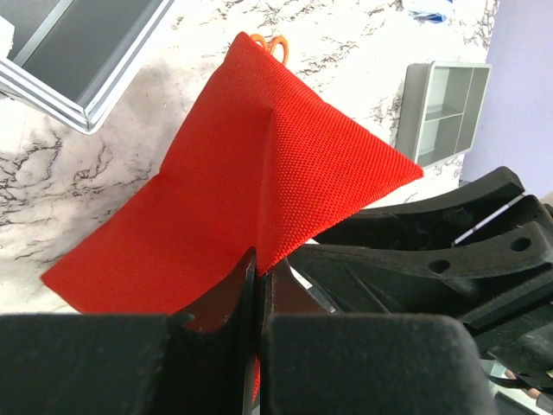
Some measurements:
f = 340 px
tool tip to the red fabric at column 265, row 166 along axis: 19 millimeters
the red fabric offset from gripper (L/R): right: 2 millimeters
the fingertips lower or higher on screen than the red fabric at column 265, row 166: lower
